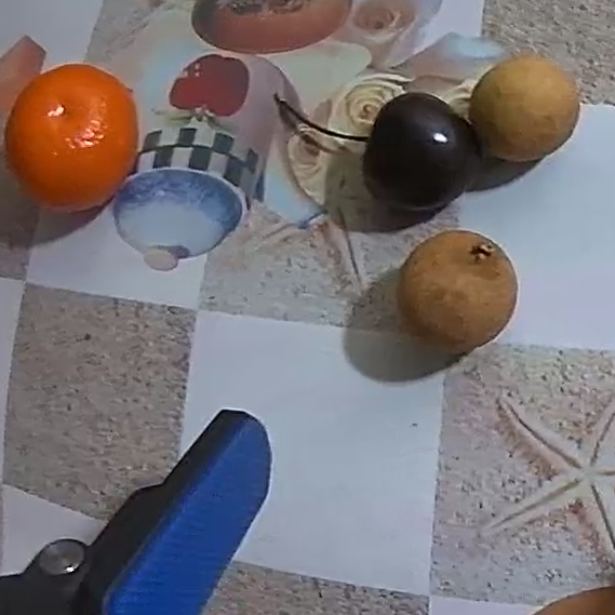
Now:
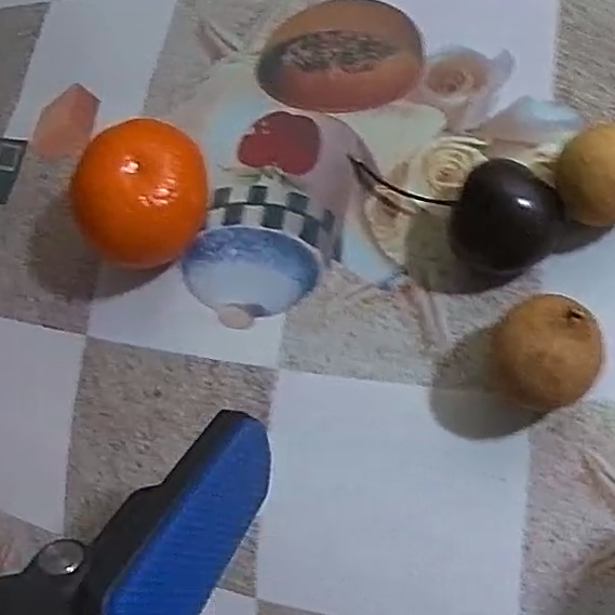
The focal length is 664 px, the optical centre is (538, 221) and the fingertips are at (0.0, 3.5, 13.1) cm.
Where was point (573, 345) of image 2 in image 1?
[478, 282]
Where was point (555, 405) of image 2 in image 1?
[465, 347]
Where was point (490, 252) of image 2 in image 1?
[405, 188]
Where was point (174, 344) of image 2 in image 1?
[104, 287]
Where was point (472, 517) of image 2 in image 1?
[384, 463]
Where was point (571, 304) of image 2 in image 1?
[481, 240]
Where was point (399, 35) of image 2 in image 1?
out of view
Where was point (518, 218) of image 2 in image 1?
[432, 154]
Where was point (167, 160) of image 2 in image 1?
[94, 102]
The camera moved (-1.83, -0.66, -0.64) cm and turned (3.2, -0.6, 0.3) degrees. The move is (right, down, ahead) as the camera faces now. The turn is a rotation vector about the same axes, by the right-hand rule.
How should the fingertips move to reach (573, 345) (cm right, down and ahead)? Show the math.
Match in image 1: (478, 282)
Lens distortion: small
Without the rotation = (478, 282) rotated by (-3.2, 0.6, -0.3) degrees = (485, 320)
Parallax in x = 485 - 573 = -88 px
Pixels from centre = 485 - 538 = -53 px
Depth = (focal length × move right - pixels from centre × move ahead) / parallax = (664 × (-1.83) - (-53) × (-0.64)) / (-88) = (-1215.12 - 33.92) / (-88) = -1249.04 / (-88) = 14.2 cm
Right of the camera = (x - centre x) × depth / focal length = (573 - 538) × 14.2 / 664 = 0.7 cm
Down from the camera = (y - centre y) × depth / focal length = (345 - 221) × 14.2 / 664 = 2.7 cm
From the fingertips = (right, down, depth) - fingertips = (0.7, 2.7, 14.2) - (0.0, 3.5, 13.1) = (0.7, -0.8, 1.1) cm
Between the fingers? maybe
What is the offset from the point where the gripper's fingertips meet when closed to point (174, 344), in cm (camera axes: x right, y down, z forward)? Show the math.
Match in image 1: (104, 287)
Lens distortion: too large to triangulate
Estimated depth ≈ 16.2 cm
Right of the camera ≈ -10.1 cm
Down from the camera ≈ 3.4 cm
From the fingertips = (right, down, depth) - fingertips = (-10.1, 3.4, 16.2) - (0.0, 3.5, 13.1) = (-10.1, -0.1, 3.1) cm
Between the fingers? no
